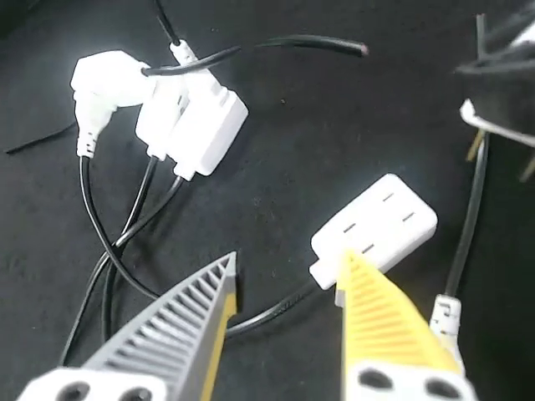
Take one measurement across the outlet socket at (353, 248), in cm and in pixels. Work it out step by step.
Real span: about 5.8 cm
Edge pixels: (315, 279), (419, 196)
Span in the image = sqrt((419 - 315)^2 + (279 - 196)^2) = 133 px
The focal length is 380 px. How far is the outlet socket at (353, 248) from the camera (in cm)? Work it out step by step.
Depth = focal length * real span / span in the image = 380 * 5.8 / 133 = 16.6 cm
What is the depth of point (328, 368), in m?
0.171
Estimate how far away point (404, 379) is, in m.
0.071
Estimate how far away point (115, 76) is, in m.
0.218
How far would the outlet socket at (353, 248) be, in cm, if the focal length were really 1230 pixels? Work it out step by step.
Depth = focal length * real span / span in the image = 1230 * 5.8 / 133 = 53.6 cm
